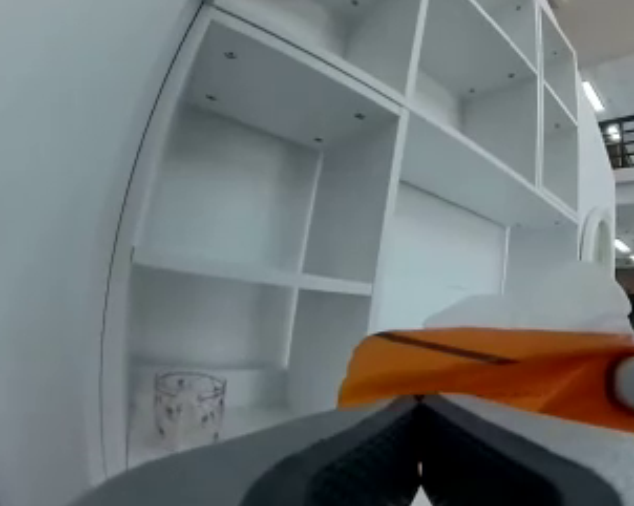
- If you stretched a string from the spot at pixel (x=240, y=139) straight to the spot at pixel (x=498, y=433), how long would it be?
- Roughly 56.9 cm.
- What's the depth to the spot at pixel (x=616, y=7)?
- I'd estimate 215.0 cm.
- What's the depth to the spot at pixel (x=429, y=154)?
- About 52.9 cm.
